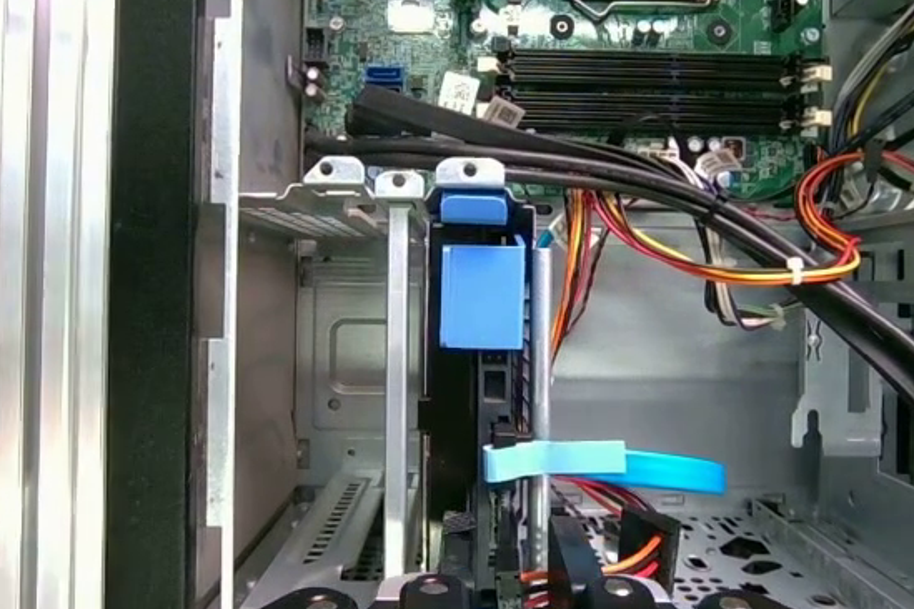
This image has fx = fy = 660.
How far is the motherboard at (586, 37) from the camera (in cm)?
31.3
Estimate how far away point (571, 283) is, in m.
0.257
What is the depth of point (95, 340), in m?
0.325
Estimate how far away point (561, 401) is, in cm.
32.5
